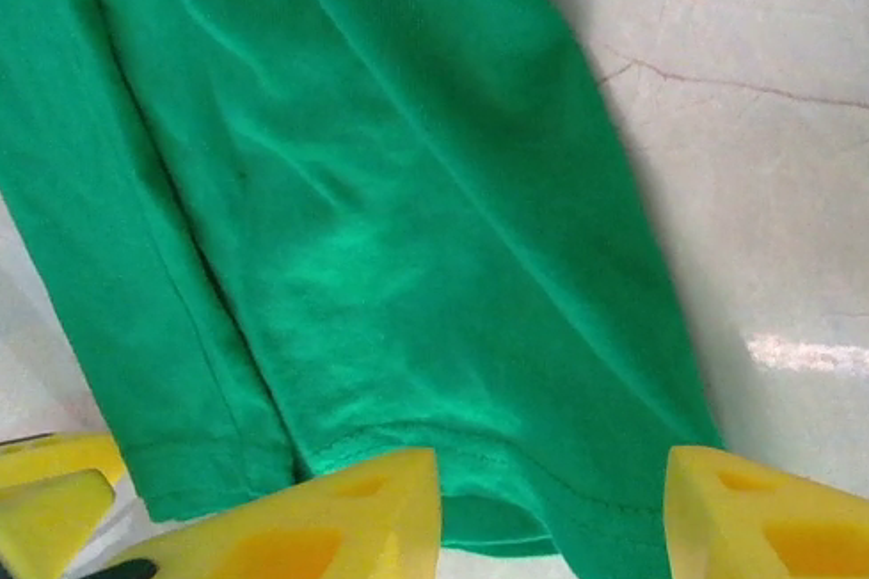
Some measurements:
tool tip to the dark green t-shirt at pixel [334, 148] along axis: 7.3cm
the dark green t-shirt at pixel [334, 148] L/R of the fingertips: left
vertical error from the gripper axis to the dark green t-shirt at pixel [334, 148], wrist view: up 2.0cm
